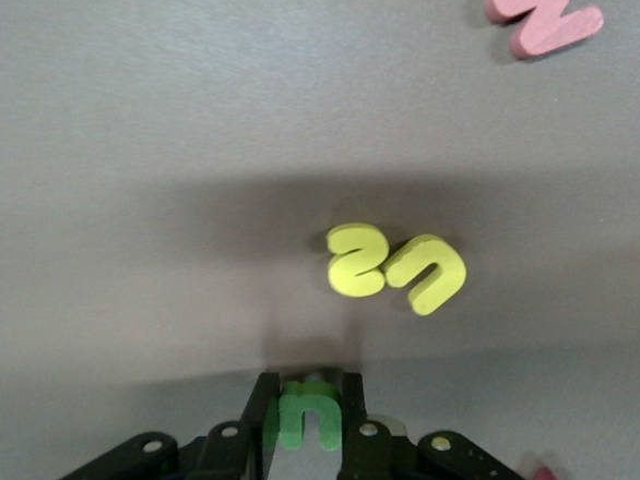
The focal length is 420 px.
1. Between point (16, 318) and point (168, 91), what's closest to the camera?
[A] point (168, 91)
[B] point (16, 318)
[A] point (168, 91)
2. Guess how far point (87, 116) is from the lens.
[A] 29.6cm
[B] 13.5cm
[B] 13.5cm
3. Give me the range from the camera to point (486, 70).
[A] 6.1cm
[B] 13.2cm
[B] 13.2cm
